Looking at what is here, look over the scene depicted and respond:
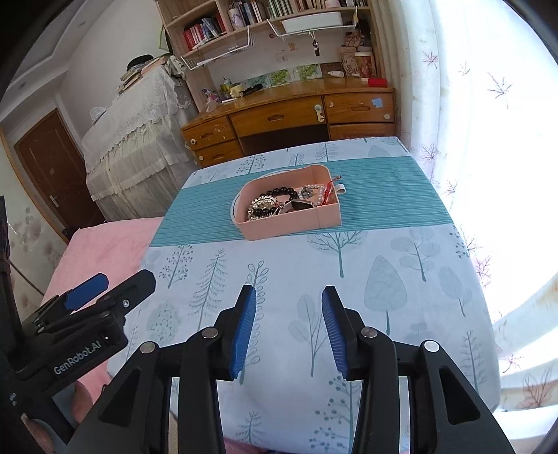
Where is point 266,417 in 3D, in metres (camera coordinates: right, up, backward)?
(-0.027, -0.227, -0.202)

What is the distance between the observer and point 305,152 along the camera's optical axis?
0.587 meters

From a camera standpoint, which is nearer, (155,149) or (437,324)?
(437,324)

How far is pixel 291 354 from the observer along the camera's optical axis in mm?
246

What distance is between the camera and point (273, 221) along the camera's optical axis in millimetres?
383

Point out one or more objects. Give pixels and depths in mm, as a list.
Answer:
- cloth (348, 271): 310 mm

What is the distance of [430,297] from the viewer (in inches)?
10.00

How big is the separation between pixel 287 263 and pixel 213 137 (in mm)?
1114

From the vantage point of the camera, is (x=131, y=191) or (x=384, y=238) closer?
(x=384, y=238)

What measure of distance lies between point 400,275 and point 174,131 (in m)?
1.473

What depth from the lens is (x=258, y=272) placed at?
0.343 metres

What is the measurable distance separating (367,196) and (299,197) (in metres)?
0.145

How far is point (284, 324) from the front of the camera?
0.275 metres

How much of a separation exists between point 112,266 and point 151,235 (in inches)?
9.92

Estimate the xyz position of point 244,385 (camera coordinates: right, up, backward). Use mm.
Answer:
(-57, -195, -232)

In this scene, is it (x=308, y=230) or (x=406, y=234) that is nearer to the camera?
(x=406, y=234)

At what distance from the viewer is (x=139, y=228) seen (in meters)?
0.796

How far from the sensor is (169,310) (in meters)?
0.331
